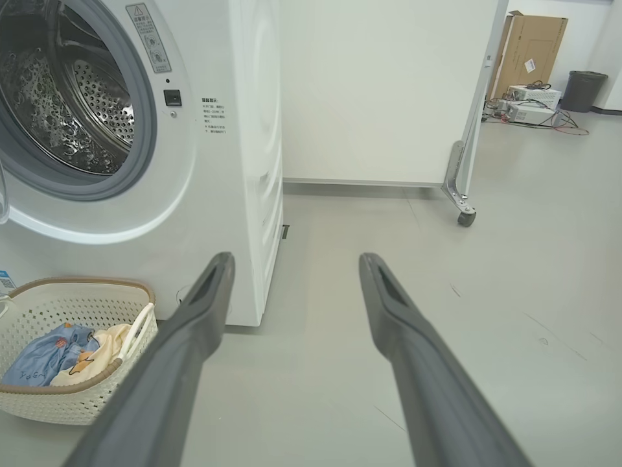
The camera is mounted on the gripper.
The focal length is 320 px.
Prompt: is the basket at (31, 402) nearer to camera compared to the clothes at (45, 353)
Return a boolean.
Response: True

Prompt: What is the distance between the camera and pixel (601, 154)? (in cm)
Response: Pixel (601, 154) sits about 178.4 cm away.

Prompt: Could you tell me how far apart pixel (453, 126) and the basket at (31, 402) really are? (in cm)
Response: Estimated: 123.5 cm.

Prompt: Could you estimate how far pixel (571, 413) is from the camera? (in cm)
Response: Somewhere near 53.7 cm.

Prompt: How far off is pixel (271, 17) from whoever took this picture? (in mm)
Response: 602 mm, roughly.

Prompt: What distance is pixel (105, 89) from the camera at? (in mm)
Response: Roughly 679 mm from the viewpoint.

